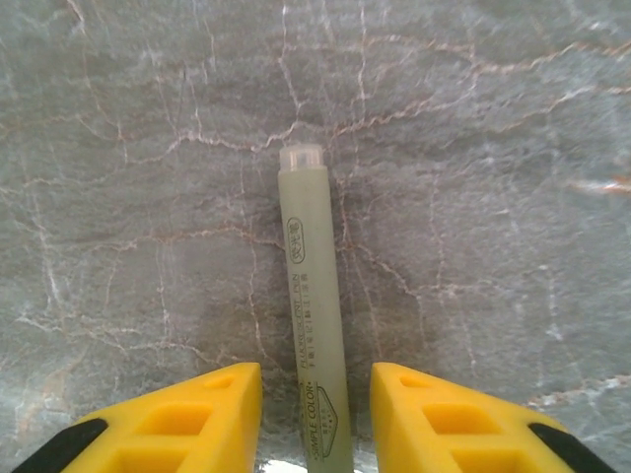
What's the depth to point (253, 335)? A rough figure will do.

It's 4 inches away.

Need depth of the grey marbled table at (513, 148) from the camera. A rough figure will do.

I'd say 4 inches.

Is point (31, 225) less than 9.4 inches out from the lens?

Yes.

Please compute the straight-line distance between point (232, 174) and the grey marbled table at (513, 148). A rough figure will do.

Just about 3 inches.

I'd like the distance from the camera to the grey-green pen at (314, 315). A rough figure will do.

Approximately 3 inches.

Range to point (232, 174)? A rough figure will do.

It's roughly 4 inches from the lens.

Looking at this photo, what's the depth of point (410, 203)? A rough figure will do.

Estimated at 4 inches.

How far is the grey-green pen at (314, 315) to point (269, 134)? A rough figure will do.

2 inches or so.

